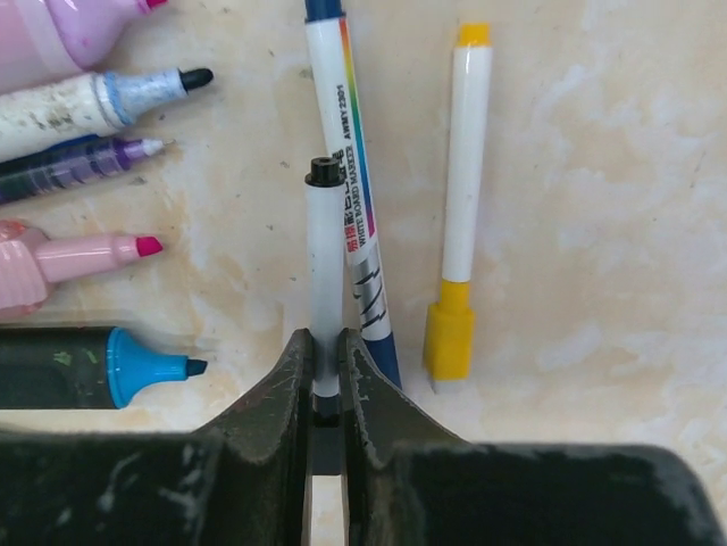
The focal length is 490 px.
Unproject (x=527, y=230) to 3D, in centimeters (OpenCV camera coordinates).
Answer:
(5.3, -1.4, 16.3)

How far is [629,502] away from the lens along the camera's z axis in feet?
0.108

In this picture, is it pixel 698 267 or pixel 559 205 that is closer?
pixel 559 205

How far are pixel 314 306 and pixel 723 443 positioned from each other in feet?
0.682

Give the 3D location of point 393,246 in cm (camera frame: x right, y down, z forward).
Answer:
(0.9, -0.8, 15.6)

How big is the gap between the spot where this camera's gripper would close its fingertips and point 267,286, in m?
0.027

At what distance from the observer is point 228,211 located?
142 millimetres

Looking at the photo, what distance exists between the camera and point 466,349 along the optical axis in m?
0.164

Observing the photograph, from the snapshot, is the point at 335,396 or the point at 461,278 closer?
the point at 335,396

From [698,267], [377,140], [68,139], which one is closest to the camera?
[68,139]

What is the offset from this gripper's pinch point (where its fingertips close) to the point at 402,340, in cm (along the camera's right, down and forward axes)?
(2.4, 0.2, 2.3)

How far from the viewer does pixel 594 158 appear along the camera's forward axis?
156 mm

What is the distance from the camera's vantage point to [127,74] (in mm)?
123

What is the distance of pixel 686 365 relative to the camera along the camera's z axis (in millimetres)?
200

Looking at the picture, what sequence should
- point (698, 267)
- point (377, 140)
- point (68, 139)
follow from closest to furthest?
point (68, 139) → point (377, 140) → point (698, 267)

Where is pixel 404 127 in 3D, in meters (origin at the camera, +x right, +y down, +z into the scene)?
(0.012, -0.041, 0.142)

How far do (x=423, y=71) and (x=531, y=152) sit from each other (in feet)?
0.139

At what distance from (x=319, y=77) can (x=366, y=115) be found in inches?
0.71

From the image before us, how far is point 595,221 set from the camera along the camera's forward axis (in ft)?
0.544

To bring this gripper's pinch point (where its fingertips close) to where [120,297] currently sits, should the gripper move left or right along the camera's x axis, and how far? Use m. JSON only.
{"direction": "left", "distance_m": 0.064}

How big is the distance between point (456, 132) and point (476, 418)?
111 millimetres

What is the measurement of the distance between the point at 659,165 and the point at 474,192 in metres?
0.066

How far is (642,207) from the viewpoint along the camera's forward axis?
0.547 feet

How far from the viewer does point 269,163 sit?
13.9 cm

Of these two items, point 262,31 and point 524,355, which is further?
point 524,355

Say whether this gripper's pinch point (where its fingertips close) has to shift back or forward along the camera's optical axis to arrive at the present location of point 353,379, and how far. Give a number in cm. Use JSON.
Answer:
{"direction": "back", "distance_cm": 4.4}
